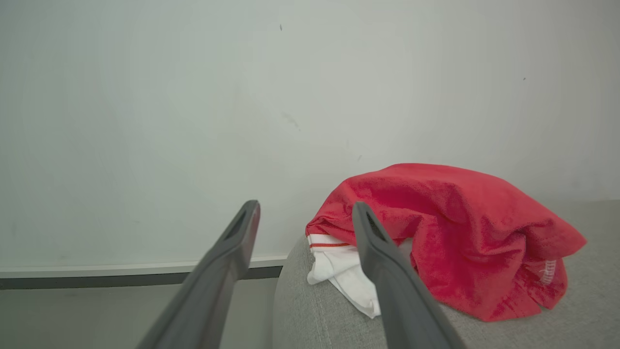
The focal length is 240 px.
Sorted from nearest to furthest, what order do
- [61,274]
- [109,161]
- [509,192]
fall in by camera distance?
[509,192] → [109,161] → [61,274]

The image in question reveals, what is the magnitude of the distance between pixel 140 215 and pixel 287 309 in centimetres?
45.0

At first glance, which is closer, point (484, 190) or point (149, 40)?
point (484, 190)

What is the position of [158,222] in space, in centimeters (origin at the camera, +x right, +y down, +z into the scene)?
(-34.6, 6.5, 53.7)

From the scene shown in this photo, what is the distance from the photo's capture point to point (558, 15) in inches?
17.96

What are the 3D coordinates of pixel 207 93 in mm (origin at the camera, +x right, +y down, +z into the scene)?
(-191, -188, 439)

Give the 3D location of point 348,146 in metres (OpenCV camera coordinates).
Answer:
(0.089, -0.107, 0.525)

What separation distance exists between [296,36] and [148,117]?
12.37 inches

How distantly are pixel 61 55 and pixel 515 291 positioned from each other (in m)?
0.69

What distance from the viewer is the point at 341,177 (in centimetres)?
55.5

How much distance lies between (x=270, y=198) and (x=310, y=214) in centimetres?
10.8

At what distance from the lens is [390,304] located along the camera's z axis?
7.1cm

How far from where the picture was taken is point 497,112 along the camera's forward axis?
1.764 ft

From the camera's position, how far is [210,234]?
1.875ft

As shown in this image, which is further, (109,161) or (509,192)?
(109,161)

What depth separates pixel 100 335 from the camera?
18.94 inches

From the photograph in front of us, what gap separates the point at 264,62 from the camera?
16.96 inches

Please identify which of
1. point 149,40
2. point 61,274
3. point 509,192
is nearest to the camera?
point 509,192

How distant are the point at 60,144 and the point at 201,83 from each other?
11.87 inches

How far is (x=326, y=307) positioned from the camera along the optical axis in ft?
0.71

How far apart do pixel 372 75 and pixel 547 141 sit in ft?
1.73

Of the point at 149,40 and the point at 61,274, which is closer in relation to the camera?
the point at 149,40

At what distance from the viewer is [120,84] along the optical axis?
0.41 m
